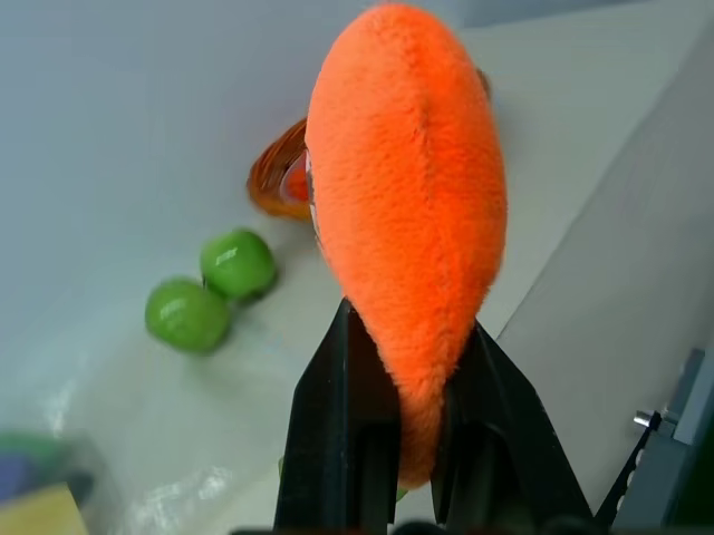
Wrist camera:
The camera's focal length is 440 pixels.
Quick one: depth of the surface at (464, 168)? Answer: 2.6 inches
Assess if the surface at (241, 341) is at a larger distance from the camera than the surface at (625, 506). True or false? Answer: True
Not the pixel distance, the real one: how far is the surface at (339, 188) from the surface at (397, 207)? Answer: 0.4 inches
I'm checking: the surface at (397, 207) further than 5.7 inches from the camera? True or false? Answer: False
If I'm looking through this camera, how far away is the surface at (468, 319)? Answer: 2.6 inches
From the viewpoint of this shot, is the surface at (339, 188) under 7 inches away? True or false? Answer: True
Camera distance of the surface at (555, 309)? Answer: 11.9 inches
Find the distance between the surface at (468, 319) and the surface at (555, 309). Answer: 10.4 inches
